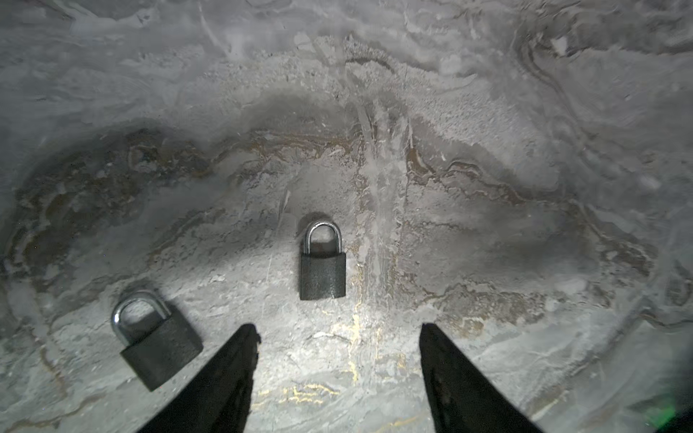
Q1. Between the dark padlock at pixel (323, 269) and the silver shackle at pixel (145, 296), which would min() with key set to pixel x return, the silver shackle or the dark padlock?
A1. The silver shackle

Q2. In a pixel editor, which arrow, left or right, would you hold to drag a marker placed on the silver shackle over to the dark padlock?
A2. Right

